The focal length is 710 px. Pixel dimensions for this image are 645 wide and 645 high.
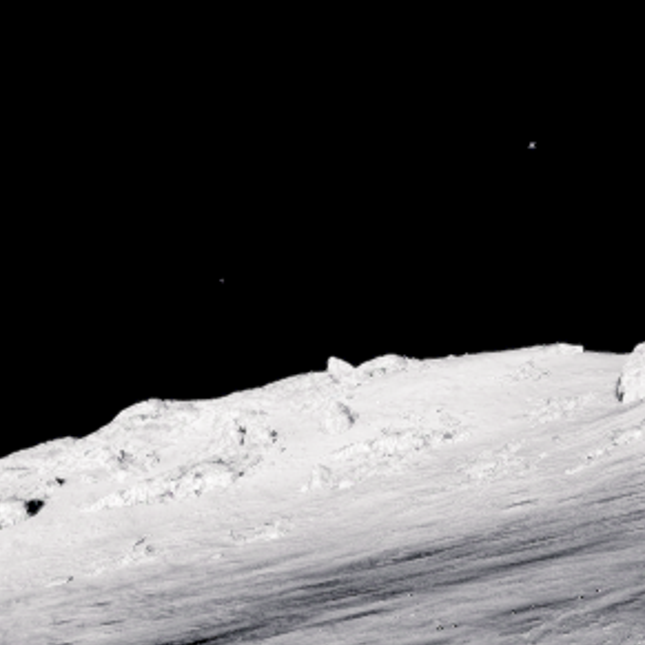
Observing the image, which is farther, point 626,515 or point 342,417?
point 342,417

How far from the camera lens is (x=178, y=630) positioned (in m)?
17.9

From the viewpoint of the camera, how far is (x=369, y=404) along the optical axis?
202 ft

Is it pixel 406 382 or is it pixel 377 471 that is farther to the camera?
pixel 406 382

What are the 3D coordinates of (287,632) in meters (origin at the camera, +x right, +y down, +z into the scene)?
(-0.65, 5.58, 12.13)

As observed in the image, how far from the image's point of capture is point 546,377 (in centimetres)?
5727

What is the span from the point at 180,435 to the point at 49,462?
11861mm

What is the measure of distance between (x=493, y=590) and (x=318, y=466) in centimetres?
3860

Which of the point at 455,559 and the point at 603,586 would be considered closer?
the point at 603,586

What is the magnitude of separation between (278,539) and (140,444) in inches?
1255

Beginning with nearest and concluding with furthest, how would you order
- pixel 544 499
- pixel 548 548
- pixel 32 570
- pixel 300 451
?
pixel 548 548 < pixel 544 499 < pixel 32 570 < pixel 300 451

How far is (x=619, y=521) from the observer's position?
1729 cm

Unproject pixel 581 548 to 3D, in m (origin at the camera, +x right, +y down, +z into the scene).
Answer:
(5.36, 4.67, 13.52)

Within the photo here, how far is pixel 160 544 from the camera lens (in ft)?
143

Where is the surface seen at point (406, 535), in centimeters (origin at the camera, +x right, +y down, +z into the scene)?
(367, 934, 2961)

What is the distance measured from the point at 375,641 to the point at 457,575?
599 cm

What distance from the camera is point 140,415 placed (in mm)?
72756

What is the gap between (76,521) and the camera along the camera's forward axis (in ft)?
170

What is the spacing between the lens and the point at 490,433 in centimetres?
4707

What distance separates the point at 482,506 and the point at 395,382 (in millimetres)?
33426

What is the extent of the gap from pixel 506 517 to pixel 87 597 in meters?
21.1

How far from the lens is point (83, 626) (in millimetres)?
25965

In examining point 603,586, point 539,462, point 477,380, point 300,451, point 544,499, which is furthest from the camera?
point 477,380
